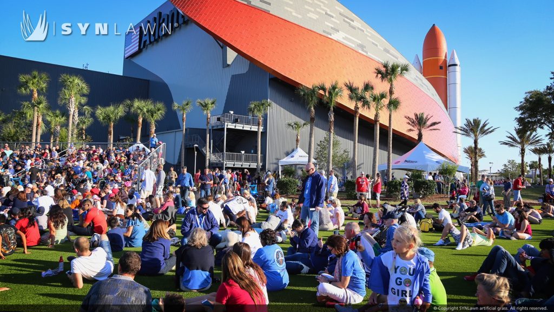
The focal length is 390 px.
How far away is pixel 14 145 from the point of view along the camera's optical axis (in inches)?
1011

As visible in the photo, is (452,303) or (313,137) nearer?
(452,303)

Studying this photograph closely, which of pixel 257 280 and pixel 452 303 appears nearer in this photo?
pixel 257 280

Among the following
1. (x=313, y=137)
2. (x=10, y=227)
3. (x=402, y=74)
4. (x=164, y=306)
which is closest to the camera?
(x=164, y=306)

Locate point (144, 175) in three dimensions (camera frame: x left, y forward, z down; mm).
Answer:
(4479, 13047, 650)

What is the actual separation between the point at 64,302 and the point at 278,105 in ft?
97.8

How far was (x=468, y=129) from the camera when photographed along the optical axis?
123 ft

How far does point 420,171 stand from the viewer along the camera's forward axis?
24625 mm

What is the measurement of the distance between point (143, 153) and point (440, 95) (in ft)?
157

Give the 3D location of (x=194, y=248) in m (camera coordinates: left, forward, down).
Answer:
(1.02, 4.75, 1.14)

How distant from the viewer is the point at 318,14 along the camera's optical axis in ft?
119

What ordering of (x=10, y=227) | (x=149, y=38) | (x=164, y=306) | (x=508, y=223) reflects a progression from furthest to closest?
(x=149, y=38) → (x=508, y=223) → (x=10, y=227) → (x=164, y=306)

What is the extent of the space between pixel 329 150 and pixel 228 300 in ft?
81.3

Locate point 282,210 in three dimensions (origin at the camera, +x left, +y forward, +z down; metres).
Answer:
(-0.14, 9.62, 1.36)

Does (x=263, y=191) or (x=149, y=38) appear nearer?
(x=263, y=191)

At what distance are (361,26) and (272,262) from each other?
39.4 meters

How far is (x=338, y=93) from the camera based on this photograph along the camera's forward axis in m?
28.0

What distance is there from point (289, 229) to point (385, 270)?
5.90m

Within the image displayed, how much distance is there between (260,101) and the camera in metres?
33.0

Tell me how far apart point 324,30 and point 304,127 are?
9.46 m

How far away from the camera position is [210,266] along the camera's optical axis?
4867mm

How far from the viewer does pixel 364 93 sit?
91.4 feet

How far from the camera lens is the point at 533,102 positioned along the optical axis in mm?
29844
